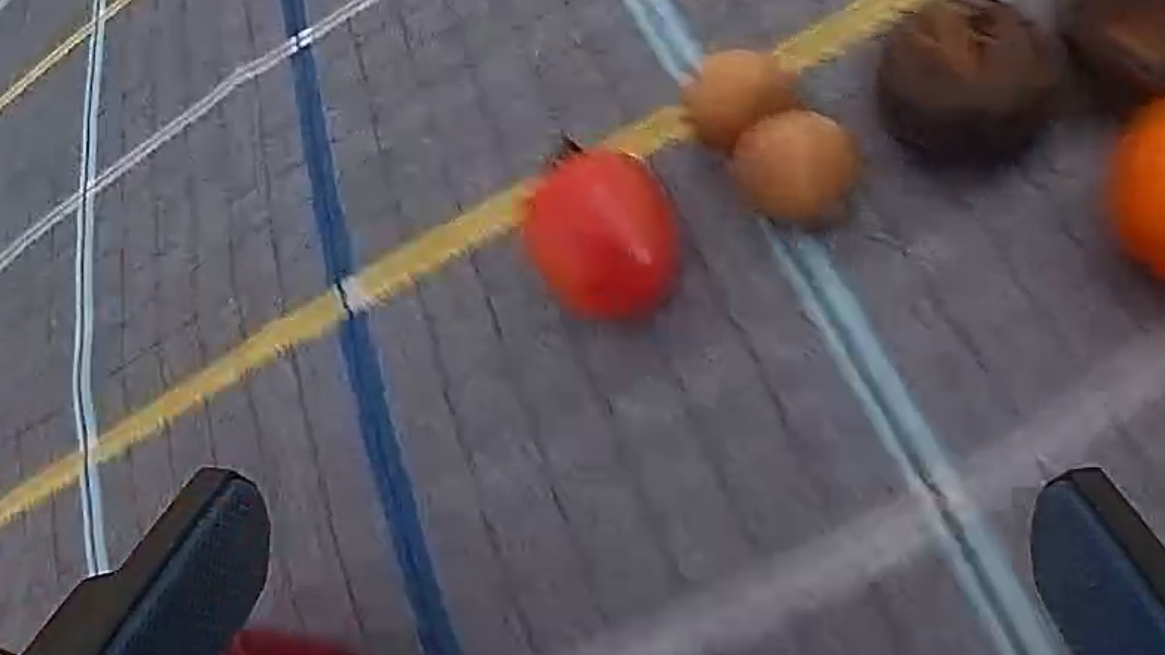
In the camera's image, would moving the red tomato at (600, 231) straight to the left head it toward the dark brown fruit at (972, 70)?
no
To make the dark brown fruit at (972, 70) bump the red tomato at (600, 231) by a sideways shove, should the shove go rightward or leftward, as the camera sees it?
leftward
